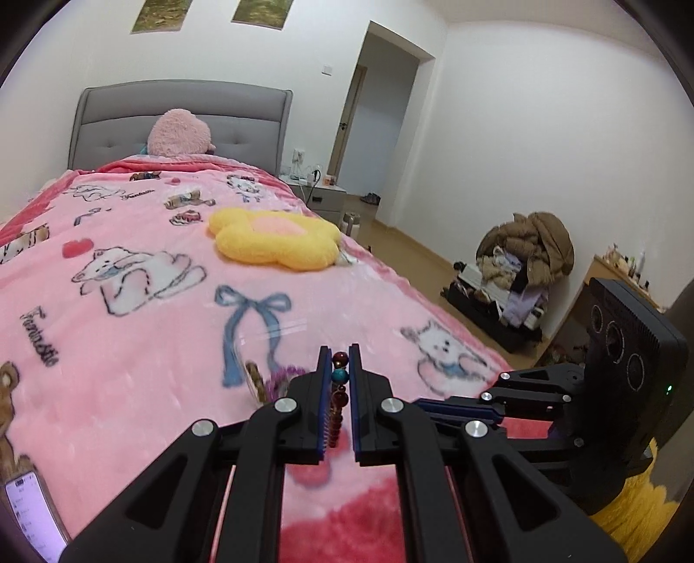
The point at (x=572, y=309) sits 1.05m from the camera.
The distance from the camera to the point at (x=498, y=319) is 1.36m.
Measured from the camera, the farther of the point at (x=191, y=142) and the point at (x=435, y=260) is the point at (x=435, y=260).
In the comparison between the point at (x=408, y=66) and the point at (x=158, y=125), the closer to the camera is the point at (x=158, y=125).
